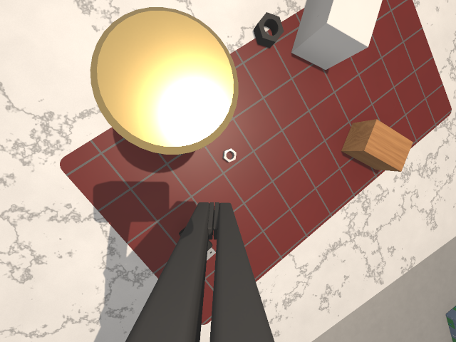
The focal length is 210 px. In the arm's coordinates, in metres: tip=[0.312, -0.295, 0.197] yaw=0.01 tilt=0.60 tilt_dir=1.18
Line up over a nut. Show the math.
Nut: at (233, 154)
Going straight down, the gripper lands at: (196, 183)
Gap right in the picture: about 0.039 m
Gap up in the picture: about 0.031 m
Picture right, in the arm's axes = (cos(yaw), sin(yaw)) = (cos(0.01), sin(0.01)) = (1.000, 0.010)
Picture up, in the arm's axes = (-sin(yaw), cos(yaw)) = (-0.010, 1.000)
Move = gap right * picture right + gap up * picture up = 0.039 * (1.000, 0.010) + 0.031 * (-0.010, 1.000) = (0.039, 0.031) m
Target = tip + move = (0.312, -0.295) + (0.039, 0.031) = (0.351, -0.264) m
Length of the move = sqrt(0.039^2 + 0.031^2) = 0.050 m
Lined up already (within 0.02 m)? 0.050 >= 0.02, so no
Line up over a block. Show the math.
Block: at (335, 30)
Going straight down, the gripper lands at: (196, 183)
Gap right in the picture: about 0.117 m
Gap up in the picture: about 0.145 m
Picture right, in the arm's axes = (cos(yaw), sin(yaw)) = (cos(0.01), sin(0.01)) = (1.000, 0.010)
Picture up, in the arm's axes = (-sin(yaw), cos(yaw)) = (-0.010, 1.000)
Move = gap right * picture right + gap up * picture up = 0.117 * (1.000, 0.010) + 0.145 * (-0.010, 1.000) = (0.116, 0.146) m
Target = tip + move = (0.312, -0.295) + (0.116, 0.146) = (0.428, -0.149) m
Length of the move = sqrt(0.116^2 + 0.146^2) = 0.186 m
Lined up already (within 0.02 m)? 0.186 >= 0.02, so no
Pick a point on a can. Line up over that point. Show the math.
Can: at (164, 80)
Going straight down, the gripper lands at: (196, 183)
Gap right in the picture: about -0.028 m
Gap up in the picture: about 0.068 m
Picture right, in the arm's axes = (cos(yaw), sin(yaw)) = (cos(0.01), sin(0.01)) = (1.000, 0.010)
Picture up, in the arm's axes = (-sin(yaw), cos(yaw)) = (-0.010, 1.000)
Move = gap right * picture right + gap up * picture up = -0.028 * (1.000, 0.010) + 0.068 * (-0.010, 1.000) = (-0.029, 0.068) m
Target = tip + move = (0.312, -0.295) + (-0.029, 0.068) = (0.283, -0.227) m
Length of the move = sqrt((-0.029)^2 + 0.068^2) = 0.074 m
Lined up already (within 0.02 m)? 0.074 >= 0.02, so no
